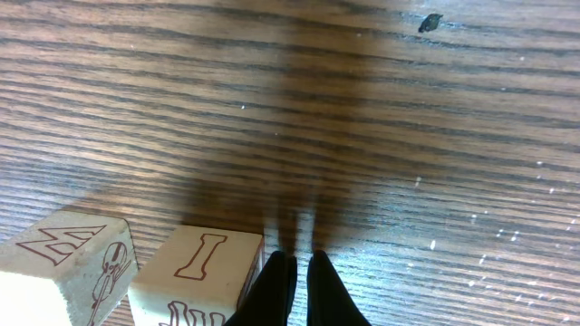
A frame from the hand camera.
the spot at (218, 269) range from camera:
84 millimeters
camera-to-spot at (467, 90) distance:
73 millimeters
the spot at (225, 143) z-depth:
89 millimeters
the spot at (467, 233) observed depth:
88 millimeters
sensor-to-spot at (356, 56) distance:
75 millimeters
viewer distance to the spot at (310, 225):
96 millimeters
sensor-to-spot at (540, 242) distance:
86 millimeters
